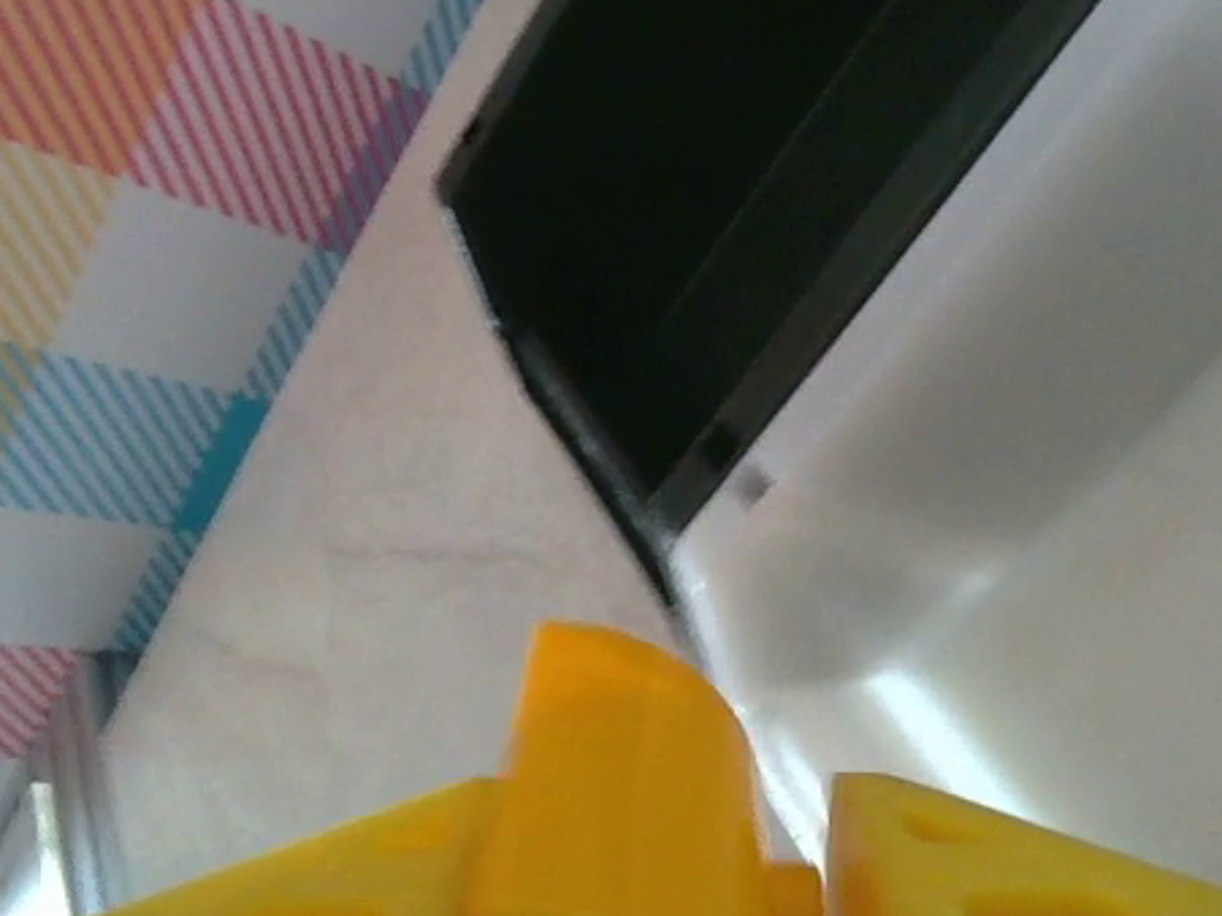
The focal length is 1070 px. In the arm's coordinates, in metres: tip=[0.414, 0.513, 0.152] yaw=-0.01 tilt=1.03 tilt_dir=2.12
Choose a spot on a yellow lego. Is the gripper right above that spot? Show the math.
Yellow lego: at (611, 779)
Where the gripper would land: (1169, 819)
Gap right in the picture ~ 0.011 m (measured in the arm's xy plane; from this camera angle, the point appears left of the landing spot)
Gap up in the picture ~ 0.004 m
Picture right, in the arm's axes = (cos(yaw), sin(yaw)) = (cos(-0.01), sin(-0.01)) = (1.000, -0.010)
Picture up, in the arm's axes = (-sin(yaw), cos(yaw)) = (0.010, 1.000)
Move = gap right * picture right + gap up * picture up = 0.011 * (1.000, -0.010) + 0.004 * (0.010, 1.000) = (0.011, 0.004) m
Goal = tip + move = (0.414, 0.513) + (0.011, 0.004) = (0.425, 0.517) m
Distance to move = sqrt(0.011**2 + 0.004**2) = 0.012 m
Lined up (within 0.02 m)? 0.012 < 0.02, so yes
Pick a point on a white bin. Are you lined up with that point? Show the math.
White bin: at (1212, 318)
Where the gripper would land: (1169, 819)
Gap right in the picture ~ 0.026 m
Gap up in the picture ~ 0.082 m
Picture right, in the arm's axes = (cos(yaw), sin(yaw)) = (cos(-0.01), sin(-0.01)) = (1.000, -0.010)
Picture up, in the arm's axes = (-sin(yaw), cos(yaw)) = (0.010, 1.000)
Move = gap right * picture right + gap up * picture up = 0.026 * (1.000, -0.010) + 0.082 * (0.010, 1.000) = (0.027, 0.082) m
Goal = tip + move = (0.414, 0.513) + (0.027, 0.082) = (0.441, 0.595) m
Distance to move = sqrt(0.027**2 + 0.082**2) = 0.086 m
Lined up (within 0.02 m)? 0.086 >= 0.02, so no
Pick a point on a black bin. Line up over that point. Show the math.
Black bin: at (833, 128)
Where the gripper would land: (1169, 819)
Gap right in the picture ~ -0.051 m
Gap up in the picture ~ 0.165 m
Picture right, in the arm's axes = (cos(yaw), sin(yaw)) = (cos(-0.01), sin(-0.01)) = (1.000, -0.010)
Picture up, in the arm's axes = (-sin(yaw), cos(yaw)) = (0.010, 1.000)
Move = gap right * picture right + gap up * picture up = -0.051 * (1.000, -0.010) + 0.165 * (0.010, 1.000) = (-0.049, 0.166) m
Goal = tip + move = (0.414, 0.513) + (-0.049, 0.166) = (0.365, 0.679) m
Distance to move = sqrt((-0.049)**2 + 0.166**2) = 0.173 m
Lined up before moving (within 0.02 m)? 0.173 >= 0.02, so no
